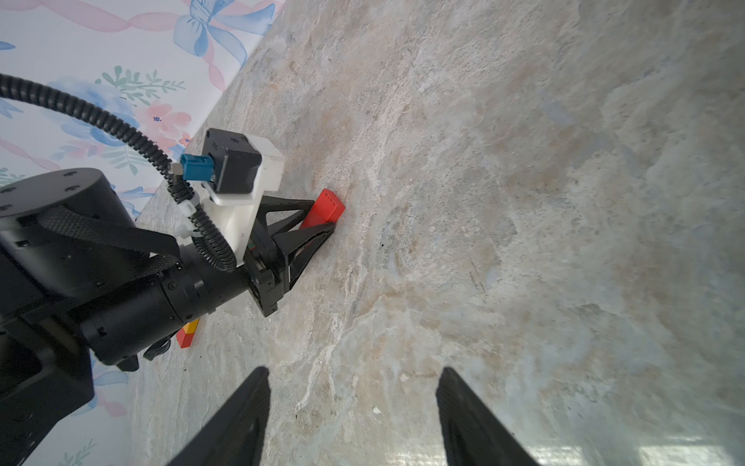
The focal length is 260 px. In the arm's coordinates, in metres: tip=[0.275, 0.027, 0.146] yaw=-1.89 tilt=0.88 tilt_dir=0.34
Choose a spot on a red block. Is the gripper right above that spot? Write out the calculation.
Red block: at (327, 209)
Spot straight below the gripper: (462, 331)
Offset right in the picture ≈ -0.130 m
Offset up in the picture ≈ 0.109 m
Picture right, in the arm's axes = (cos(yaw), sin(yaw)) = (cos(-1.89), sin(-1.89)) = (-0.314, -0.949)
Picture up, in the arm's axes = (-sin(yaw), cos(yaw)) = (0.949, -0.314)
Move = offset right × picture right + offset up × picture up = -0.130 × (-0.314, -0.949) + 0.109 × (0.949, -0.314) = (0.144, 0.089) m
Target = tip + move = (0.275, 0.027) + (0.144, 0.089) = (0.419, 0.116) m
Distance to move = √(0.144² + 0.089²) = 0.169 m
Lined up (within 0.02 m)? 0.169 ≥ 0.02, so no
